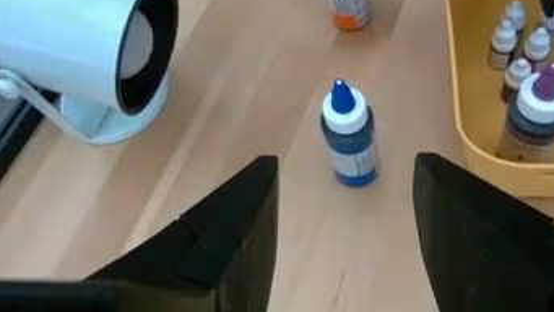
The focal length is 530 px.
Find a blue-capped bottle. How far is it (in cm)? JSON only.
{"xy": [346, 117], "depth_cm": 32.2}
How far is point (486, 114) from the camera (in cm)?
40.4
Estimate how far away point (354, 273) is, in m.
0.363
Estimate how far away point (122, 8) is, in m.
0.347
